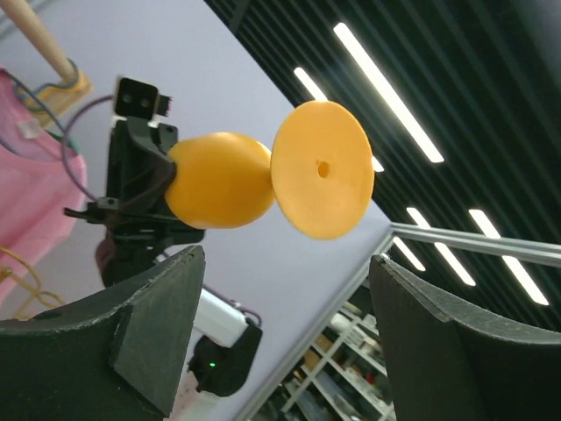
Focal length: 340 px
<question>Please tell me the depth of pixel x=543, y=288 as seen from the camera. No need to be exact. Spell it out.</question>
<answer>Two hundred seventy-eight centimetres.</answer>
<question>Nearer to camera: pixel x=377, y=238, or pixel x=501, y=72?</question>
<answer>Pixel x=377, y=238.</answer>
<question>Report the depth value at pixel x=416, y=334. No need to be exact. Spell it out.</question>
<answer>Nine centimetres.</answer>
